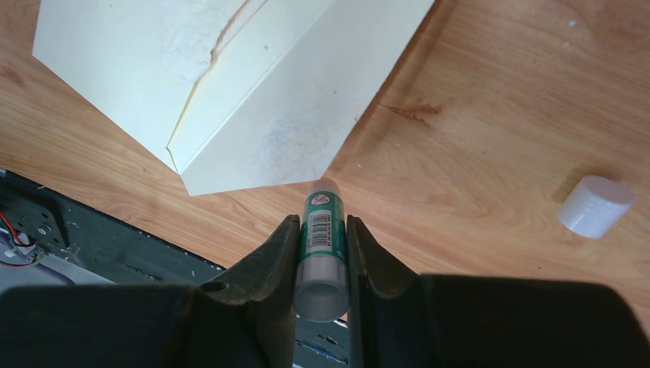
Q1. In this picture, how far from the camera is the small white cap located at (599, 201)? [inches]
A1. 5.4 inches.

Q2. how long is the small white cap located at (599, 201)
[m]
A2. 0.028 meters.

